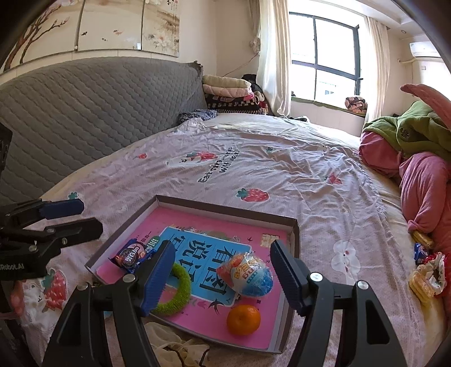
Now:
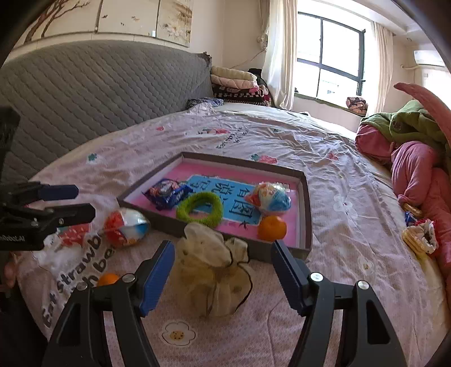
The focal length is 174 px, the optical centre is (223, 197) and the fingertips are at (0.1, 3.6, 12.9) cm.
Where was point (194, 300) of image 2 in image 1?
out of view
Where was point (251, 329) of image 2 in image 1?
out of view
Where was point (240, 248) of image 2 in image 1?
[192, 360]
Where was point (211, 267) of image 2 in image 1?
out of view
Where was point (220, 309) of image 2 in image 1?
out of view
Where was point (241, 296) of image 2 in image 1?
out of view
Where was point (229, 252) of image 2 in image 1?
[180, 362]
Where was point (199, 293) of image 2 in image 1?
out of view
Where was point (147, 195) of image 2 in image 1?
[114, 261]
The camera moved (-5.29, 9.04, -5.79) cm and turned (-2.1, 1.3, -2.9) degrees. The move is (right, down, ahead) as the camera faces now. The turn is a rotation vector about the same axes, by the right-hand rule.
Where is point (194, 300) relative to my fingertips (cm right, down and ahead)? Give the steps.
In image 1: out of view, so can't triangulate
Depth by eye ~ 13.6 cm
Right of the camera ~ -2.6 cm
Down from the camera ~ 9.3 cm
Offset = (right, down, depth) - fingertips = (-2.6, 9.3, 13.6) - (0.1, 3.6, 12.9) = (-2.7, 5.7, 0.7) cm
Would closing now pinch that exact spot? no
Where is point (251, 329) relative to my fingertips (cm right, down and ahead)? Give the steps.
In image 1: out of view, so can't triangulate
Depth by eye ~ 13.2 cm
Right of the camera ~ 2.7 cm
Down from the camera ~ 12.8 cm
Offset = (right, down, depth) - fingertips = (2.7, 12.8, 13.2) - (0.1, 3.6, 12.9) = (2.6, 9.2, 0.3) cm
Would closing now pinch that exact spot? no
